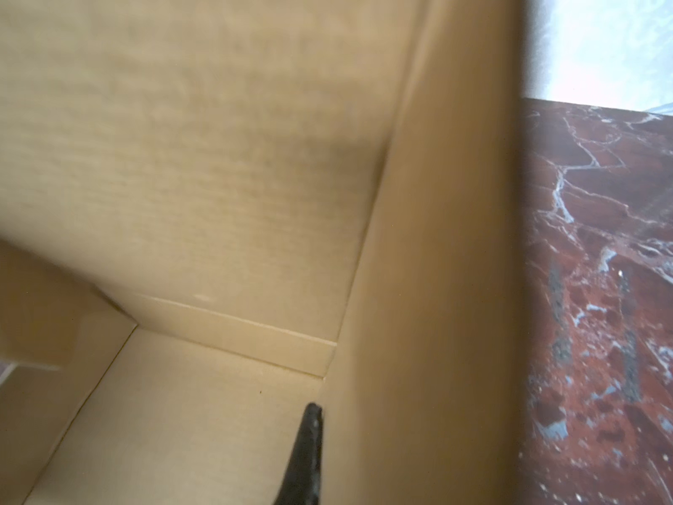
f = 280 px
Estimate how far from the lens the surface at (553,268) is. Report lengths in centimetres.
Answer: 25.1
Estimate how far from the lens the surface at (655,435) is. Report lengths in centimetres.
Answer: 18.5
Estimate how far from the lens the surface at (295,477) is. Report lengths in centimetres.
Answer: 6.3
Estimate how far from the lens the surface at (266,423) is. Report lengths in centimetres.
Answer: 16.3
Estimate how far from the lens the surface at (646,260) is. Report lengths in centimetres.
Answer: 26.4
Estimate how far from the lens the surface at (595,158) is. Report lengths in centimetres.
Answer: 34.7
